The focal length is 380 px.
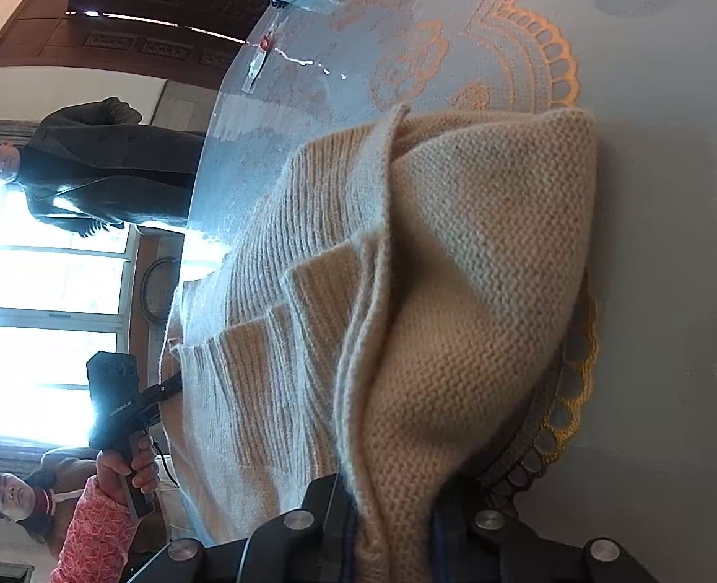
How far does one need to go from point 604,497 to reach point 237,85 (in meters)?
0.727

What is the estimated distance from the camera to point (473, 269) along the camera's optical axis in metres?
0.088

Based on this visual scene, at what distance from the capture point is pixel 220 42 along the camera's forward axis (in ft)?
8.964

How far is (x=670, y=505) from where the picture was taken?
55mm

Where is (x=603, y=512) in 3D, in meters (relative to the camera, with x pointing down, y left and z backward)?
(0.054, -0.061, -0.069)

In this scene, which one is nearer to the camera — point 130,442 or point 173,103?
point 130,442

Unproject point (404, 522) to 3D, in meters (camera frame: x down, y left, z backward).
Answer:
(0.054, -0.010, -0.077)

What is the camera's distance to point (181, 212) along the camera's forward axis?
4.504 feet

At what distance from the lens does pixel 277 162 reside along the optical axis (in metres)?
0.300

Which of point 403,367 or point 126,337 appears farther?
point 126,337

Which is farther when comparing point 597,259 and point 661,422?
point 597,259

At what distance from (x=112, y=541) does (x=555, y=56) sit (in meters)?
0.637

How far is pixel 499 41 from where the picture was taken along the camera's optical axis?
120mm

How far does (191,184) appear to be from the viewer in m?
1.335

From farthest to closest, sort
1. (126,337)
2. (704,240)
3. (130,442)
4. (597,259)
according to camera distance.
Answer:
(126,337) → (130,442) → (597,259) → (704,240)

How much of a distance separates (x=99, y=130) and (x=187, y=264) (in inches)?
38.75

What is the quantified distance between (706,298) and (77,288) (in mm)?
2958

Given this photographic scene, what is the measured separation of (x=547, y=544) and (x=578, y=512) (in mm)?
21

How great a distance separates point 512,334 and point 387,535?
5.6cm

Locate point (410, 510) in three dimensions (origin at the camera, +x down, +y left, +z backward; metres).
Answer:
(0.051, -0.012, -0.078)

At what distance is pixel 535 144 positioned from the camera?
82mm

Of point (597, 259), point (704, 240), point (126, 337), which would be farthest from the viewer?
point (126, 337)

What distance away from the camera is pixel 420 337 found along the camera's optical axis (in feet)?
0.305
